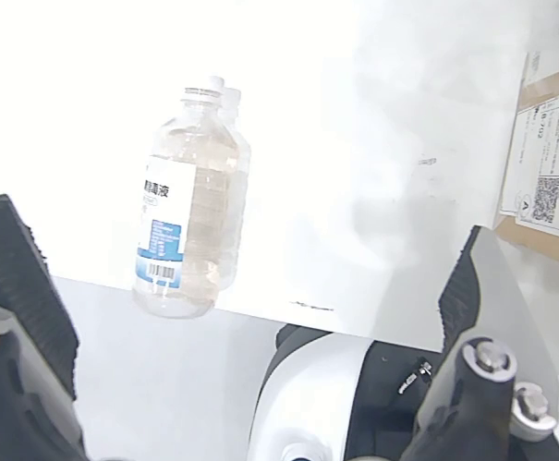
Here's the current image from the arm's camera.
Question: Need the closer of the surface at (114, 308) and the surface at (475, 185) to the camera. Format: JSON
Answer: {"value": "surface at (475, 185)"}

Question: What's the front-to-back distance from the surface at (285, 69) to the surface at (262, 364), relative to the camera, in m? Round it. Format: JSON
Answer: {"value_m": 0.65}

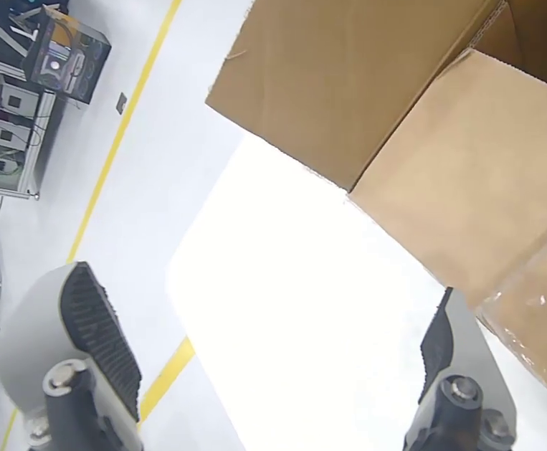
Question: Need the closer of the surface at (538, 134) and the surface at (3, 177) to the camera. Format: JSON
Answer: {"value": "surface at (538, 134)"}

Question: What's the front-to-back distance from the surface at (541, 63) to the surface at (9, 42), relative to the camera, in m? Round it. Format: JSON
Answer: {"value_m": 2.08}

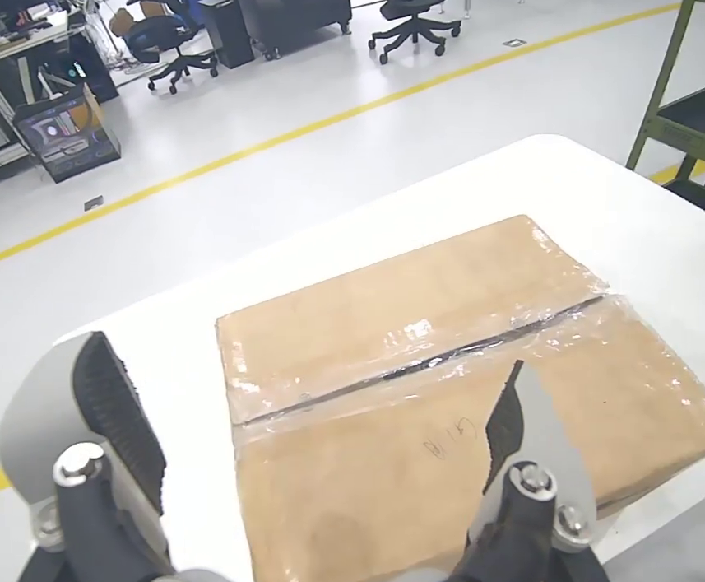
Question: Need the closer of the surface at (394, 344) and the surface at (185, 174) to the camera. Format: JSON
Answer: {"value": "surface at (394, 344)"}

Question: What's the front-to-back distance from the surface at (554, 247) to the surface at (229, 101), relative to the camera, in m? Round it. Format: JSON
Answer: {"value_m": 2.56}

